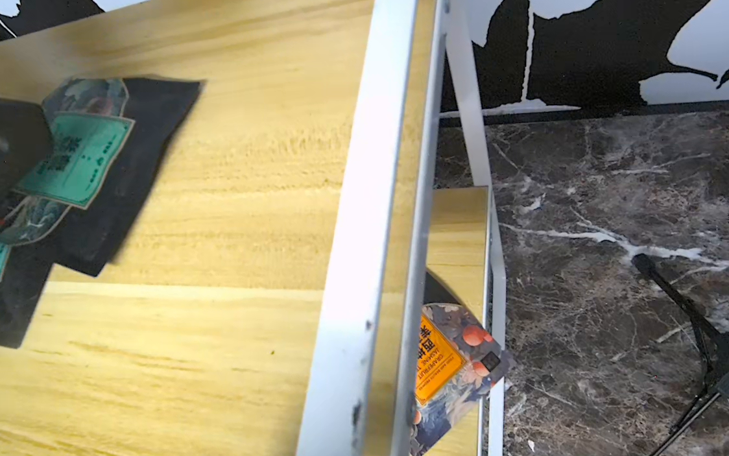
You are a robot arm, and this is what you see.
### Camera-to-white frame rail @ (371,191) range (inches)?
About 3.7 inches

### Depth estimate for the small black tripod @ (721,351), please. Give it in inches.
About 12.2 inches

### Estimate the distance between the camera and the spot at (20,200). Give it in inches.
About 6.5 inches

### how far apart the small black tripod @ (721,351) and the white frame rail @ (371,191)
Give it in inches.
About 13.2 inches

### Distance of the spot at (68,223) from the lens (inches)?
About 6.1 inches

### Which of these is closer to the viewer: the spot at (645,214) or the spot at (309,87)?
The spot at (309,87)

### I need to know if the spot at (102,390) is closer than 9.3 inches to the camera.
Yes

